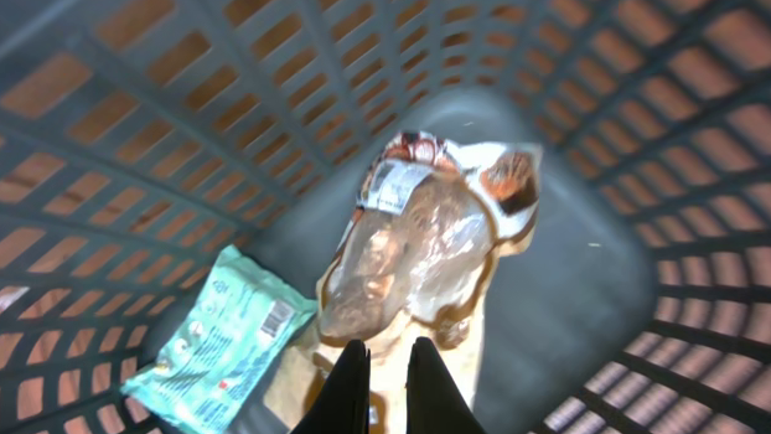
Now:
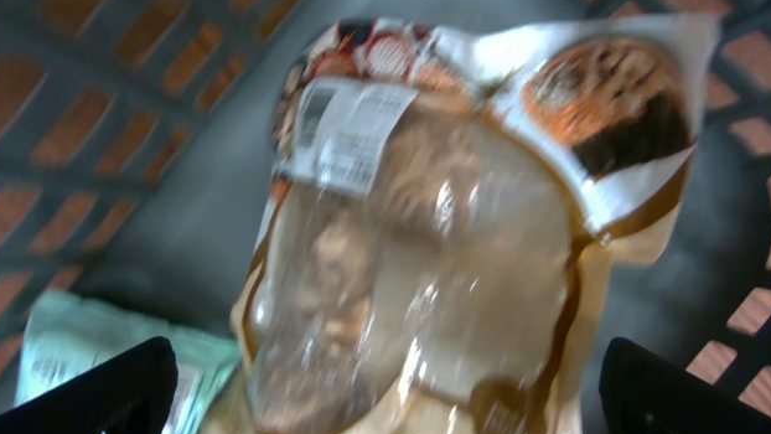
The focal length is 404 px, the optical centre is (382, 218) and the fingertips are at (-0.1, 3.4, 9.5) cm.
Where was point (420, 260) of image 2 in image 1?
[421, 249]
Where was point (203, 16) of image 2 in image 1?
[351, 123]
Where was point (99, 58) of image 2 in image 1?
[308, 137]
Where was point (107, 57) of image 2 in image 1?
[310, 136]
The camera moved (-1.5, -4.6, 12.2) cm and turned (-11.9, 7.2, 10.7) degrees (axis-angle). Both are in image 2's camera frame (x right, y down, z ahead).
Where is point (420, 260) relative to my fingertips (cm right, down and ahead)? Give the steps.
Match in image 1: (421, 249)
Lens distortion: small
Corrected for the turn = (421, 249) rotated by (11.9, -7.2, -10.7) degrees = (368, 162)
Parallax in y = 162 − 260 = -98 px
Pixels from centre = 162 − 218 = -56 px
Depth = (focal length × move down − pixels from centre × move ahead) / parallax = (404 × (-4.6) − (-56) × 12.2) / (-98) = (-1858.4 − (-683.2)) / (-98) = -1175.2 / (-98) = 12.0 cm
Right of the camera = (x − centre x) × depth / focal length = (420 − 382) × 12.0 / 404 = 1.1 cm
Down from the camera = (y − centre y) × depth / focal length = (260 − 218) × 12.0 / 404 = 1.2 cm
From the fingertips = (right, down, depth) − fingertips = (1.1, 1.2, 12.0) − (-0.1, 3.4, 9.5) = (1.2, -2.2, 2.5) cm
Between the fingers? no
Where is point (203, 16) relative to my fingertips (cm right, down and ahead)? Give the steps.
Match in image 1: (351, 123)
Lens distortion: small
Corrected for the turn = (351, 123) rotated by (11.9, -7.2, -10.7) degrees = (268, 39)
Parallax in x = 268 − 203 = 65 px
Pixels from centre = 268 − 382 = -114 px
Depth = (focal length × move right − pixels from centre × move ahead) / parallax = (404 × (-1.5) − (-114) × 12.2) / 65 = (-606 − (-1390.8)) / 65 = 784.8 / 65 = 12.1 cm
Right of the camera = (x − centre x) × depth / focal length = (203 − 382) × 12.1 / 404 = -5.4 cm
Down from the camera = (y − centre y) × depth / focal length = (16 − 218) × 12.1 / 404 = -6.0 cm
From the fingertips = (right, down, depth) − fingertips = (-5.4, -6.0, 12.1) − (-0.1, 3.4, 9.5) = (-5.3, -9.4, 2.6) cm
Between the fingers? no
